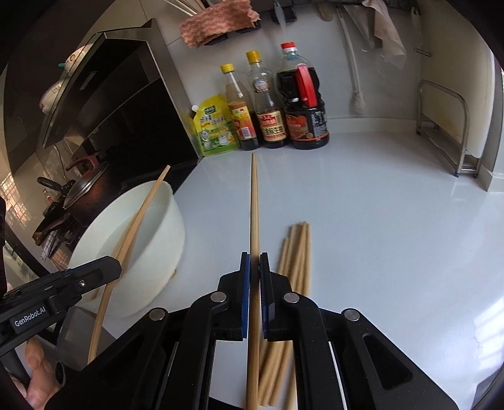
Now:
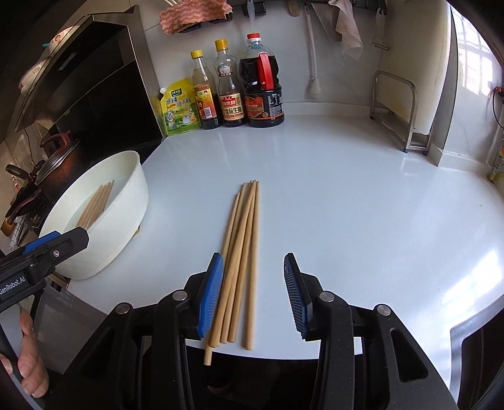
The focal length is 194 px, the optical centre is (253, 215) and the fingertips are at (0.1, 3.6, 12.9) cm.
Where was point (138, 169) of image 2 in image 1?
[171, 207]
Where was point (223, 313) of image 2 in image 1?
[267, 381]
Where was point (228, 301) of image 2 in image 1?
[273, 369]
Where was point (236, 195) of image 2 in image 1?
[284, 239]
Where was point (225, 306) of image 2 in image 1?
[269, 374]
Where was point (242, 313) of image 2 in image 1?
[286, 379]
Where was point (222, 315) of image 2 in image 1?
[265, 382]
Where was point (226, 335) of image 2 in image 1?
[266, 399]
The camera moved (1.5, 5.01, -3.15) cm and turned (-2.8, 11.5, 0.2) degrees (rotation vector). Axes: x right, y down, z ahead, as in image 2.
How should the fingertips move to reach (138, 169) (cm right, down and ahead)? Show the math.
Same point in image 1: (171, 207)
Lens distortion: too large to triangulate
Depth by eye ≈ 26.9 cm
Right of the camera ≈ -18.5 cm
Down from the camera ≈ -7.5 cm
From the fingertips = (right, down, depth) - fingertips = (-18.5, -7.5, 26.9) - (0.1, 3.6, 12.9) = (-18.6, -11.1, 14.0) cm
If I closed now, would that point be between the fingertips? no
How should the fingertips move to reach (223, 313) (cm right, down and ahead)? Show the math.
Same point in image 1: (267, 381)
Lens distortion: too large to triangulate
Depth by eye ≈ 17.3 cm
Right of the camera ≈ -2.9 cm
Down from the camera ≈ 9.7 cm
From the fingertips = (right, down, depth) - fingertips = (-2.9, 9.7, 17.3) - (0.1, 3.6, 12.9) = (-3.0, 6.1, 4.4) cm
If I closed now, would that point be between the fingertips? no
